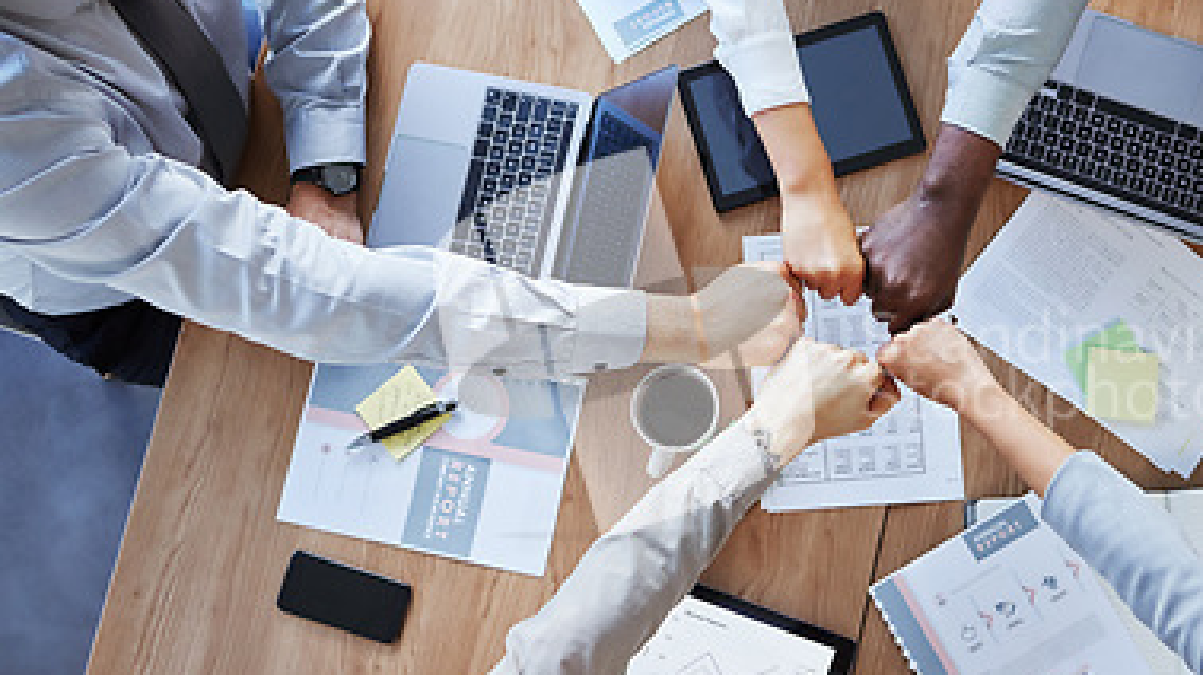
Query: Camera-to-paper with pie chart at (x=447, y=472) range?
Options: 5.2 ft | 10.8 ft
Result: 5.2 ft
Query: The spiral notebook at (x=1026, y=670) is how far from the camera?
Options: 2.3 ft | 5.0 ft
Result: 5.0 ft
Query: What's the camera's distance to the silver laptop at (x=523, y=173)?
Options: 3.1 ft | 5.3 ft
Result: 5.3 ft
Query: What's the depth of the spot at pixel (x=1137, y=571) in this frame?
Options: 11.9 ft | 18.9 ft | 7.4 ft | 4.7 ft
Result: 4.7 ft
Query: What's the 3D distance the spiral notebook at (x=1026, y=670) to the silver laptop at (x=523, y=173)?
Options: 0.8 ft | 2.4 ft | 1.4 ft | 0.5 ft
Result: 2.4 ft
